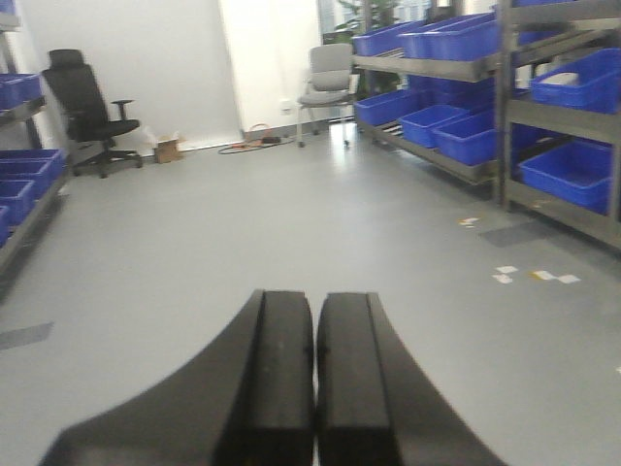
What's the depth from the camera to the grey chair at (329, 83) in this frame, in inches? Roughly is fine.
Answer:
Depth: 179 in.
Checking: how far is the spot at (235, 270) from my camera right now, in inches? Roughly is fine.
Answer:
I'd say 87 in.
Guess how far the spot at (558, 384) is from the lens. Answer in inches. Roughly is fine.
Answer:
Roughly 52 in.
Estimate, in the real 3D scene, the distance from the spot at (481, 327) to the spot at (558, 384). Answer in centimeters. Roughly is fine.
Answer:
I'd say 31 cm.
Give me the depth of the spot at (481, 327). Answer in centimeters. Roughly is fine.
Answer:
159 cm or so.
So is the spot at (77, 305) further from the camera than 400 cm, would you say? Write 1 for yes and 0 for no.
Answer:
0
